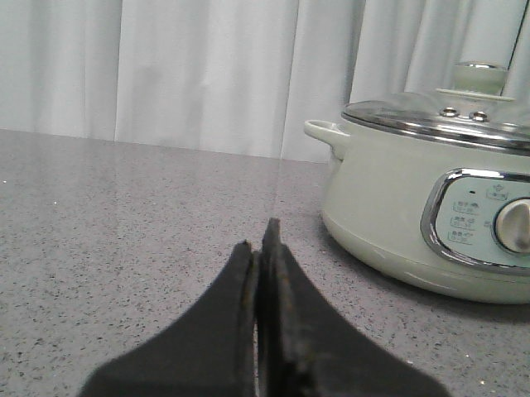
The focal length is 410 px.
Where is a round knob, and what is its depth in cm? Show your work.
Pixel: (512, 222)
Edges: (512, 202), (512, 251)
Size in pixels = 251 - 202 = 49 px
Physical size ≈ 3.4 cm
Distance from the camera = focal length · physical size / size in pixels = 410 · 3.4 / 49 = 28.4 cm
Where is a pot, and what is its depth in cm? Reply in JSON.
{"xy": [427, 192], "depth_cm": 30.5}
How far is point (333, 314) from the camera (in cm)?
8.1
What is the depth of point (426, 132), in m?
0.31
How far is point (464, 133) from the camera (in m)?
0.29
